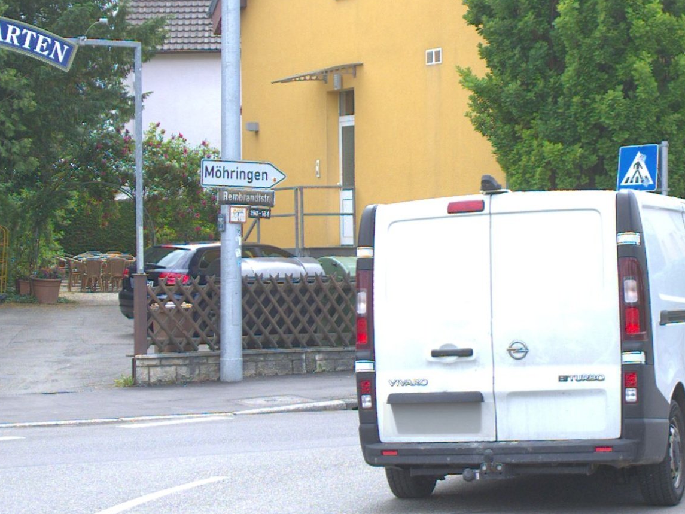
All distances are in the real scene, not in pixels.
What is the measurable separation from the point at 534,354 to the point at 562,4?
668 inches

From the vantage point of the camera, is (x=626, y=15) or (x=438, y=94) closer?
(x=626, y=15)

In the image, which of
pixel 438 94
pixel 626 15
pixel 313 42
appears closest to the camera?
pixel 626 15

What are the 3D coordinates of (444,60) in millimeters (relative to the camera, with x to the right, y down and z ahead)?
(1587, -3044, 32054)

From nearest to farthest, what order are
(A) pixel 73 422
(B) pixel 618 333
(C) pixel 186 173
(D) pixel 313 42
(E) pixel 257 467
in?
(B) pixel 618 333
(E) pixel 257 467
(A) pixel 73 422
(D) pixel 313 42
(C) pixel 186 173

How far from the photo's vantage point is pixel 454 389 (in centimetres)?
1208

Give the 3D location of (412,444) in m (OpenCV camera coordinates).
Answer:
(0.41, 1.10, 12.17)

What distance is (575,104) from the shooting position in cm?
2824

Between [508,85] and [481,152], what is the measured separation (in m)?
2.71

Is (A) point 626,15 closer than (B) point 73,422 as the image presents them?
No

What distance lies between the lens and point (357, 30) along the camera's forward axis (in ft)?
113

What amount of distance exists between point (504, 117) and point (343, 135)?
22.5 ft

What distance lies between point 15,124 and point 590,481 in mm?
28805

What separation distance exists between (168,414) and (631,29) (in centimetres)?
922

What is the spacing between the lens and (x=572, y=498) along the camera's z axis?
13.3 meters

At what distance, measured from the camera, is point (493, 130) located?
2876 cm

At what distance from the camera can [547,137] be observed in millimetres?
28150

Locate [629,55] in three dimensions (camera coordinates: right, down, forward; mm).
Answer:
(3760, -2623, 27160)

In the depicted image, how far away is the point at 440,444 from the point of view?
12093mm

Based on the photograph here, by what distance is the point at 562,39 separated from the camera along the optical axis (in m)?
28.8

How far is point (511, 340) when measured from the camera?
39.2ft

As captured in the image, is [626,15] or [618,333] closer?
[618,333]

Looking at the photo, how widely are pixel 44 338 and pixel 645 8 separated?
10.2 meters
